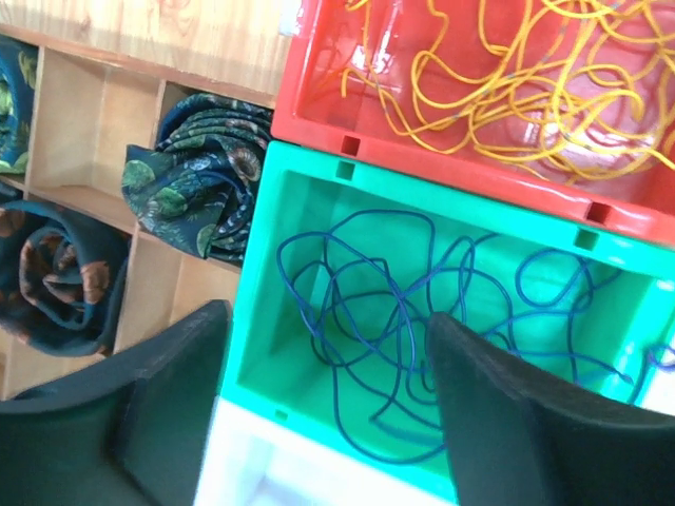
Q: what's the gap in depth from the point at (565, 443) to the wooden divider box at (85, 128)
Round it. Spell it out.
A: twenty-three centimetres
Q: Work out how far the point at (126, 293) is from the camera's viewpoint. Round it. Spell it out.
A: twenty-six centimetres
Q: I need to know which of the point at (311, 138) and the point at (476, 115) is farther from the camera.
A: the point at (476, 115)
Q: How far is the point at (639, 298) from me, looking through this camera? Round it. Spell it out.
A: nineteen centimetres
Q: Depth ordering question: the point at (204, 213) in front of the point at (304, 79) relative to the camera? Write 1 for yes and 0 for no.
A: 0
Q: Please compute the straight-line distance between the point at (204, 213) and the wooden divider box at (85, 128). Round it. Spell it out.
A: fourteen centimetres
